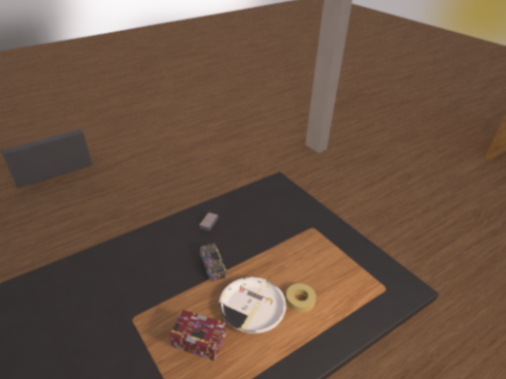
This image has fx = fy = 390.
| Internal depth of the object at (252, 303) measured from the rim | 15 mm |
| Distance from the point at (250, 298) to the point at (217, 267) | 106 mm |
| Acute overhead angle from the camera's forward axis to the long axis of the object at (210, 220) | 20 degrees |
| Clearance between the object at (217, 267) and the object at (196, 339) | 116 mm |
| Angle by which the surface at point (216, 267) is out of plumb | 90 degrees |
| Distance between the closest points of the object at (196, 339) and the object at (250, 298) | 13 mm |
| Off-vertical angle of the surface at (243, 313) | 90 degrees |
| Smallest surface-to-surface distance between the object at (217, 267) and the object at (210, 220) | 71 mm |
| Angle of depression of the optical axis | 37 degrees |
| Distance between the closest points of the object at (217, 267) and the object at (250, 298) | 33 mm |
